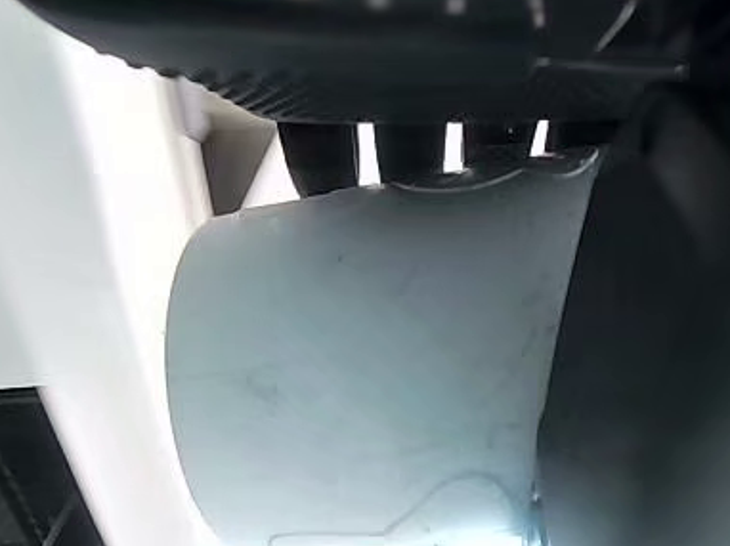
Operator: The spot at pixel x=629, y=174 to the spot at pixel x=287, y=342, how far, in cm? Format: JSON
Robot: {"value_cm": 5}
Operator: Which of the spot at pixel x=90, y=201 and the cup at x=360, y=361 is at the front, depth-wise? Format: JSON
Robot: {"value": "cup at x=360, y=361"}
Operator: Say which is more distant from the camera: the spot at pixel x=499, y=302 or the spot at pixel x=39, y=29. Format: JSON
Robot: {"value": "spot at pixel x=39, y=29"}
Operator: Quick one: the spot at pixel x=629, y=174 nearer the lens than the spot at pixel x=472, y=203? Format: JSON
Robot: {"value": true}
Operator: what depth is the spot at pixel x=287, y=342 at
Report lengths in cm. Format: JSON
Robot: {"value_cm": 8}
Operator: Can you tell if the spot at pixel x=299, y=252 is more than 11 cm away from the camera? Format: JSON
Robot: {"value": false}
